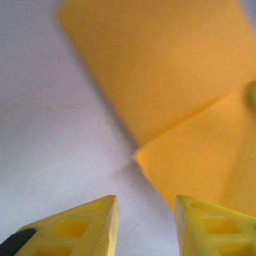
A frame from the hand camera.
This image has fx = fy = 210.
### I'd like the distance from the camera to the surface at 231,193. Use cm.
approximately 14 cm

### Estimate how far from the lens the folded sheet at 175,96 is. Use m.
approximately 0.13 m

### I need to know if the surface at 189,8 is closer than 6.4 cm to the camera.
no

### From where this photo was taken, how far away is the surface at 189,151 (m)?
approximately 0.14 m

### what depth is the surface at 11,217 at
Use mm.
approximately 130 mm

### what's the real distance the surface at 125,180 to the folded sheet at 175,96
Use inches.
approximately 3 in

